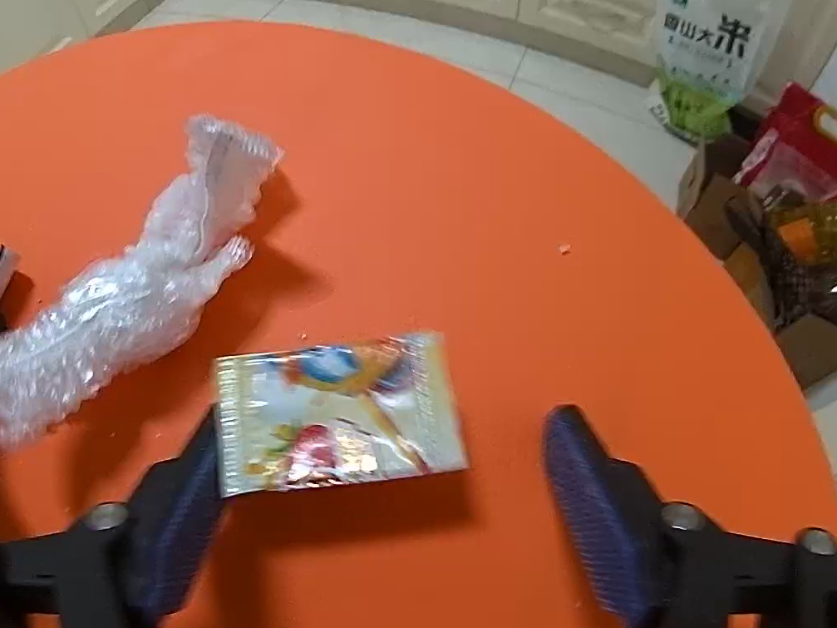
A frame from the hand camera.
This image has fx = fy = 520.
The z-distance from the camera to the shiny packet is 3.8 inches.
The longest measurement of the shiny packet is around 1.9 inches.
